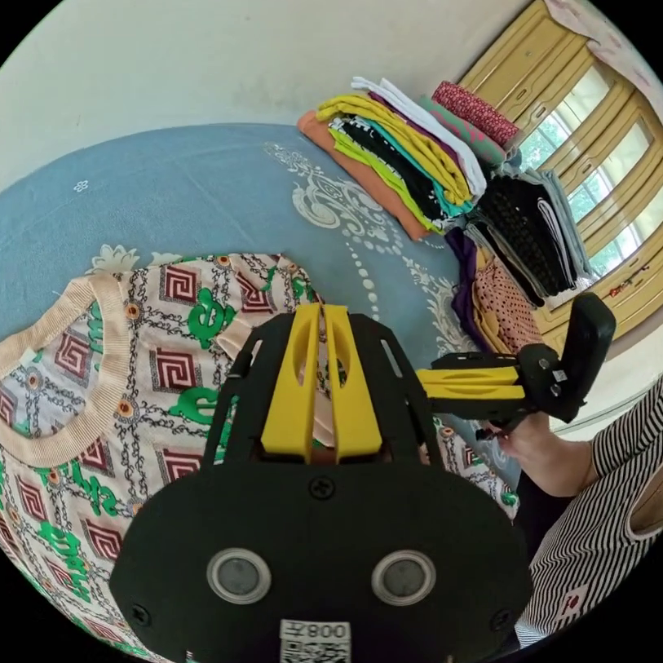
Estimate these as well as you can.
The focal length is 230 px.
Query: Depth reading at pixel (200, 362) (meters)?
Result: approximately 0.174 m
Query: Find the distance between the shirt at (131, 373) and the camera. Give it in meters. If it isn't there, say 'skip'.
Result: approximately 0.138 m
